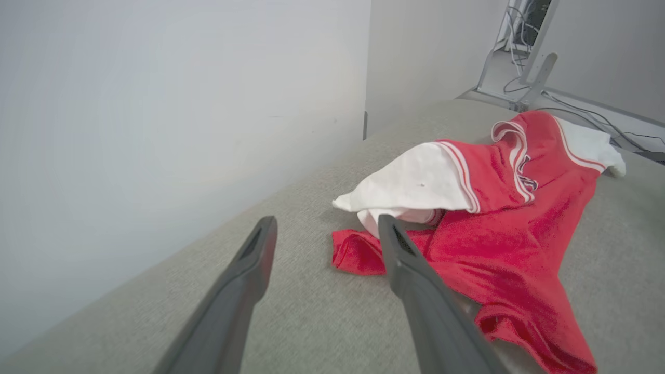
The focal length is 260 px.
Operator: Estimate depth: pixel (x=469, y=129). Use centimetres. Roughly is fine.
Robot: Somewhere near 40 cm.
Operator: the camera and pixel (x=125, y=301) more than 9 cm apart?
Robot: yes
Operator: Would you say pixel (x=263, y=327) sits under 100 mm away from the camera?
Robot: no
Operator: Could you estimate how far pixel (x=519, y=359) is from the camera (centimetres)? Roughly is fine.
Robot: 17 cm from the camera.
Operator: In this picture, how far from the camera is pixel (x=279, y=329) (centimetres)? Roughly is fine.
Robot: I'd say 19 cm.
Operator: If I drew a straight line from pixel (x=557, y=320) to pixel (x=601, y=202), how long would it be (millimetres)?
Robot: Roughly 204 mm.
